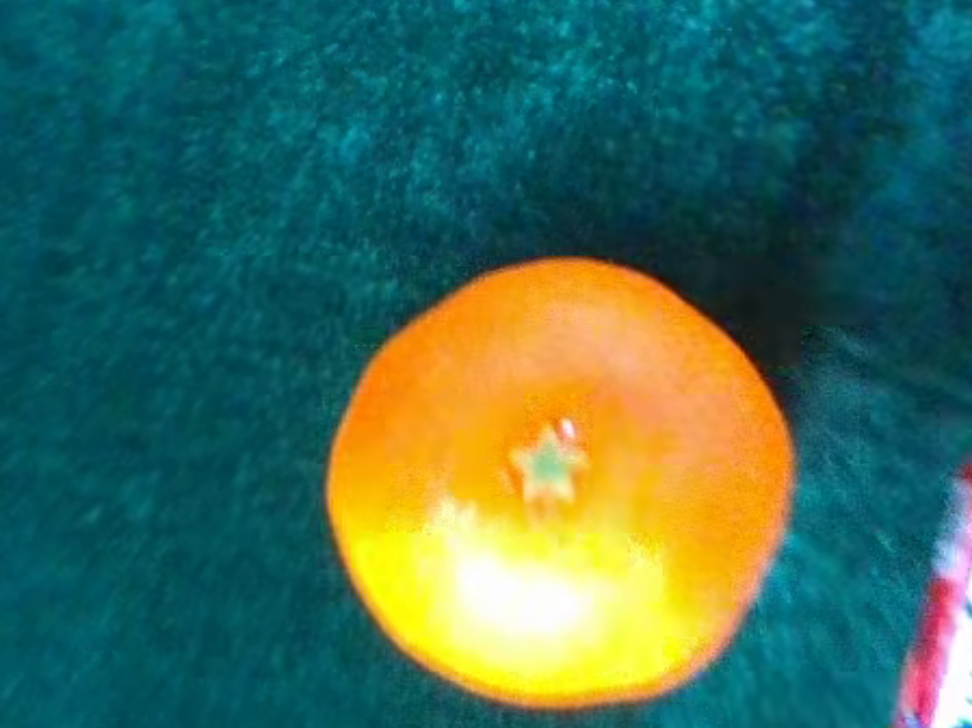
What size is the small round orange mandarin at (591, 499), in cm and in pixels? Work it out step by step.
True span ~ 7.1 cm
Endpoints: (360, 384), (761, 584)
Span in pixels = sqrt((761 - 360)**2 + (584 - 384)**2) = 448 px
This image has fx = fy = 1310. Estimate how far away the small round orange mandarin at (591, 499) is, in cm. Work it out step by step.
Distance = focal length * true span / span in pixels = 1310 * 7.1 / 448 = 20.8 cm
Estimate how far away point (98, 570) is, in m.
0.26
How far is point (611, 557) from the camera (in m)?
0.20
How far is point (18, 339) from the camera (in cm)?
26.7
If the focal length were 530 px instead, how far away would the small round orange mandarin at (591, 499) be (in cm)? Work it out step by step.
Distance = focal length * true span / span in pixels = 530 * 7.1 / 448 = 8.4 cm
